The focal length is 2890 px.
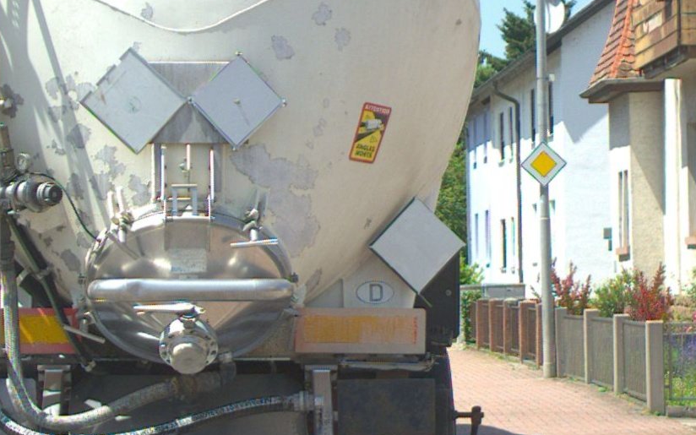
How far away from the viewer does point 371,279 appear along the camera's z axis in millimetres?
12204

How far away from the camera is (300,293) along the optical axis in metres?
11.5

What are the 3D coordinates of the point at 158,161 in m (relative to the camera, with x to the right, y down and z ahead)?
(-0.75, -0.22, 11.45)

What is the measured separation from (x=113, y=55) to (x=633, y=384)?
2084 centimetres

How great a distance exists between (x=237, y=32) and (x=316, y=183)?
68 cm

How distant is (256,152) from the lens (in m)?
11.4

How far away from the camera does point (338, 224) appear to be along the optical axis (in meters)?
11.8

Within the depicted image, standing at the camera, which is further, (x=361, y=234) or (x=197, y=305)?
(x=361, y=234)

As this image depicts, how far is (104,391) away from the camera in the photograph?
1215 cm

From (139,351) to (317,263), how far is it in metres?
0.81

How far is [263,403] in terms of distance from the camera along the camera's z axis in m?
12.2

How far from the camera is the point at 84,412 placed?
1205cm

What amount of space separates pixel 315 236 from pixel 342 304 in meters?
0.65

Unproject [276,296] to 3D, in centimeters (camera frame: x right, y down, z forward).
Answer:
(-28, 30, 1123)

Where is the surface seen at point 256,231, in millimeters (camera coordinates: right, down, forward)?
(-361, 56, 11444)

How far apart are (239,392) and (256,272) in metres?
0.58

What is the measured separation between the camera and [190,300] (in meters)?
11.1

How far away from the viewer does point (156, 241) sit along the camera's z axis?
11413mm

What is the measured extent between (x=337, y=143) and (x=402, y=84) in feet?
1.22
